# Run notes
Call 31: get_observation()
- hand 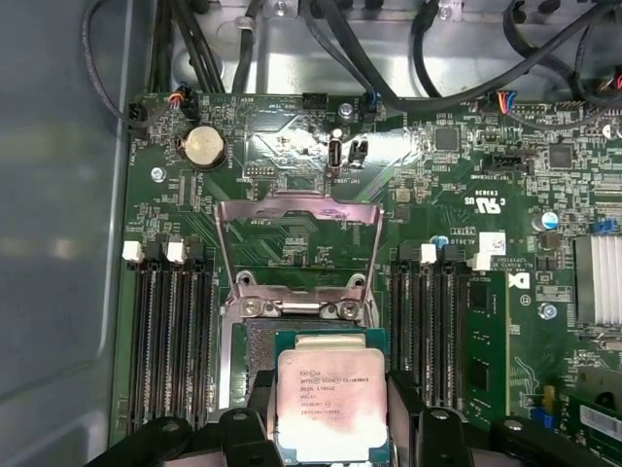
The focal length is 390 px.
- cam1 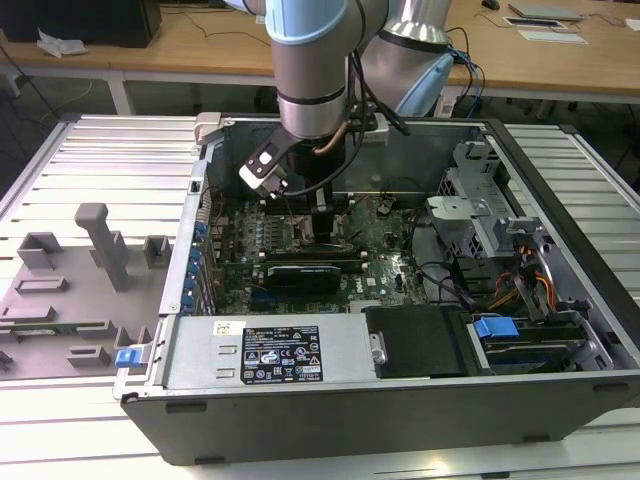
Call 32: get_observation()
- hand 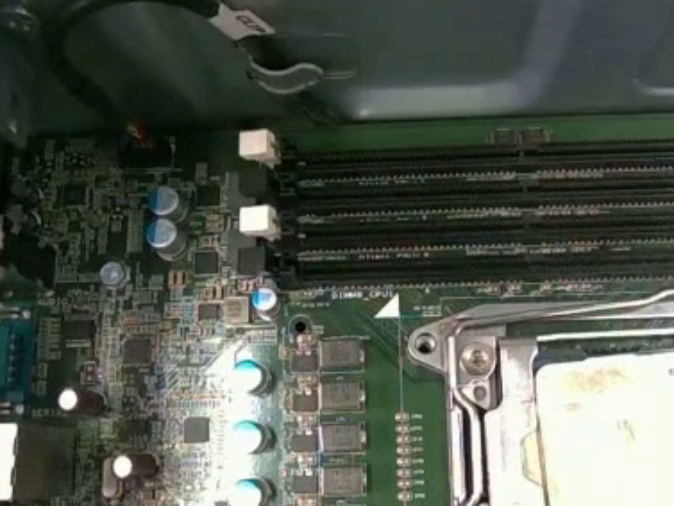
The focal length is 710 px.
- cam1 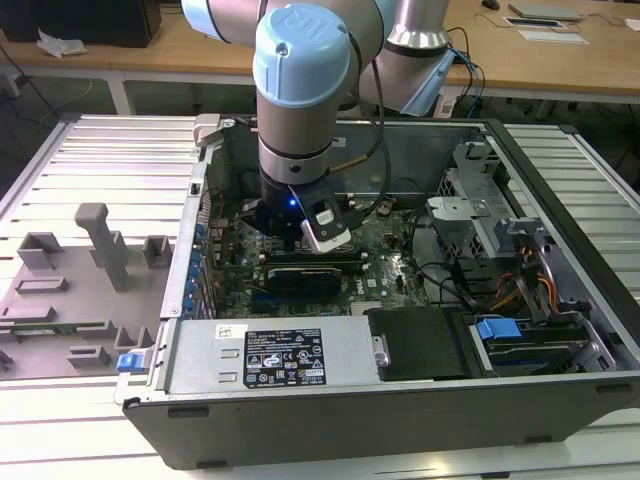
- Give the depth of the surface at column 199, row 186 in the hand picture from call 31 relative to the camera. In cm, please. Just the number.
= 19.6
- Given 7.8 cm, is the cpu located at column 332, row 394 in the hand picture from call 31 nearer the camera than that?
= no
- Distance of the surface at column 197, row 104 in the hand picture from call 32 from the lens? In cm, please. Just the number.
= 19.4
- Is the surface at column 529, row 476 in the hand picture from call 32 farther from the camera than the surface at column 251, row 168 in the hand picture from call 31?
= no
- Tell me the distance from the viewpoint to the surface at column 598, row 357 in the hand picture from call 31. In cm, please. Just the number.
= 18.6
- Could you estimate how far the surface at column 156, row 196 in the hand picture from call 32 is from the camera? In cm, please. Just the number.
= 19.3
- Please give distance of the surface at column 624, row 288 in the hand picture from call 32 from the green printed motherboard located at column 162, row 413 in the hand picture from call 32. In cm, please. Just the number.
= 12.4
